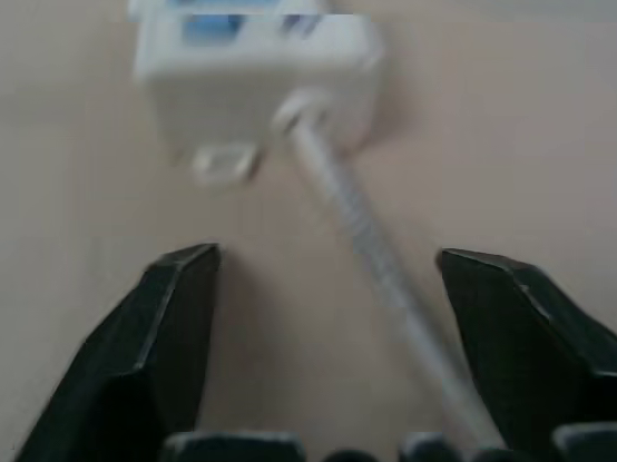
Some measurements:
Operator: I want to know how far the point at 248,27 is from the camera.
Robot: about 11cm
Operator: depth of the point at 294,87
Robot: about 11cm
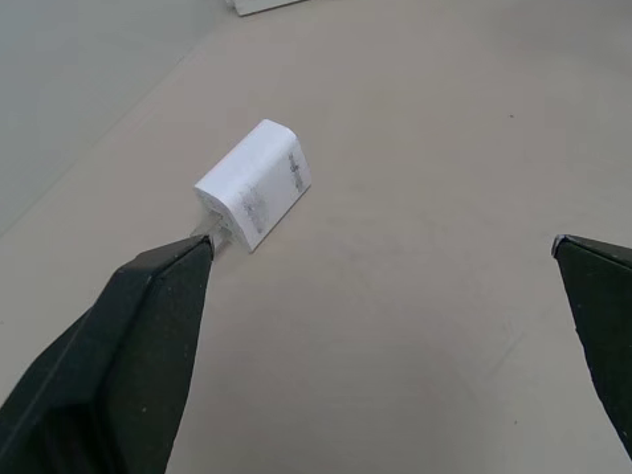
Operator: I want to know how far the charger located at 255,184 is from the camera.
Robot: about 21cm
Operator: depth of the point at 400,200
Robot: about 23cm
